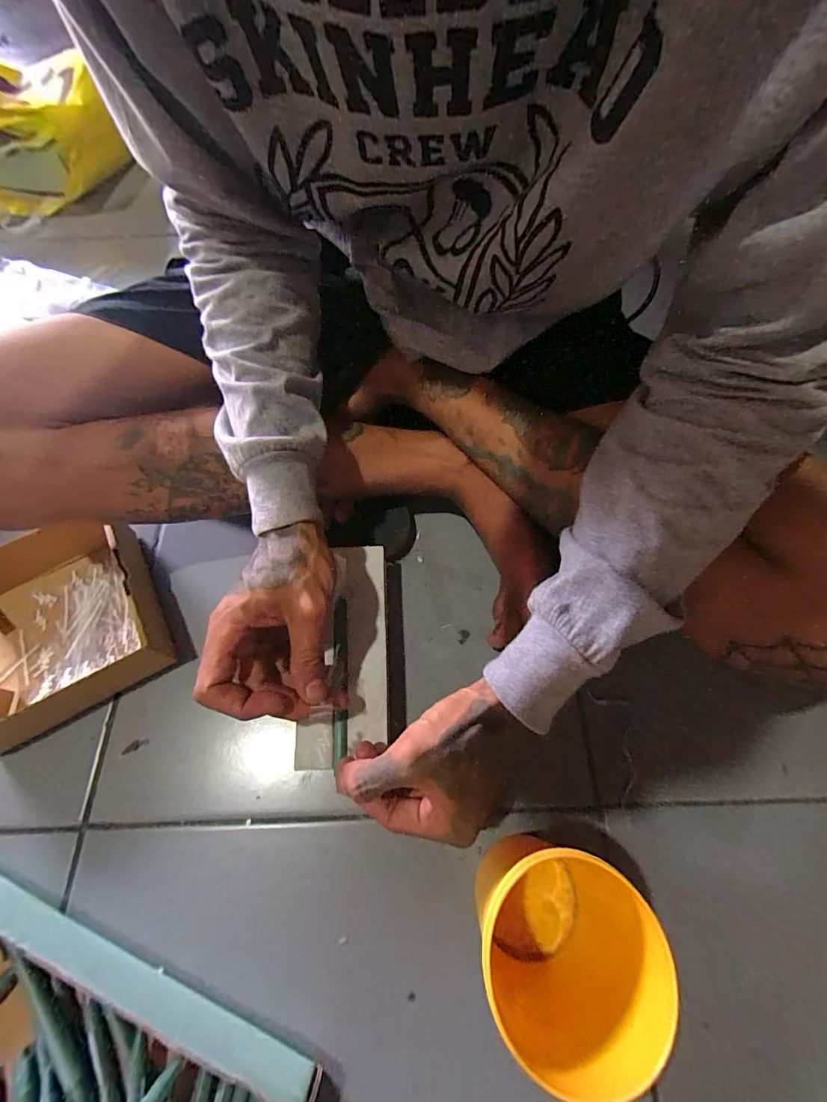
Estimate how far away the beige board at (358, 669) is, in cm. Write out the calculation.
Edge pixels: (338, 549), (338, 760)
Real span ≈ 17.6 cm
Span in the image = 760 − 549 = 211 px
Focal length ≈ 420 px
Depth = focal length × real span / span in the image = 420 × 17.6 / 211 = 35.0 cm
